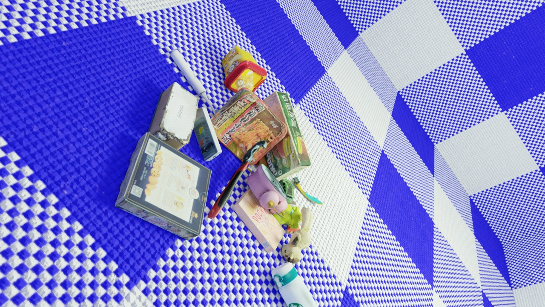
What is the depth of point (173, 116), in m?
0.92
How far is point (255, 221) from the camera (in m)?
1.02
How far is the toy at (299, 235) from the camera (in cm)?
106.2
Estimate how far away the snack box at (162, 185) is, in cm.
84.4
